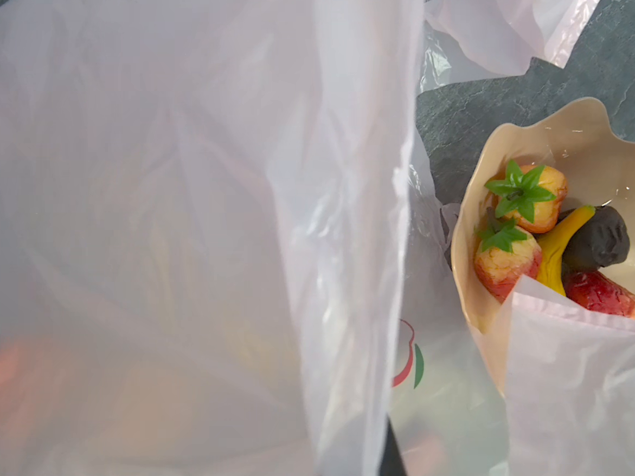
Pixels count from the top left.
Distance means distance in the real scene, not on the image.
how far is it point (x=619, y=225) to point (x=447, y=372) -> 7.3 in.
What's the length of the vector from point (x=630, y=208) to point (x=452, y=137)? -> 7.0 in.
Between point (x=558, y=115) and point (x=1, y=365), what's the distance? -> 17.6 in.
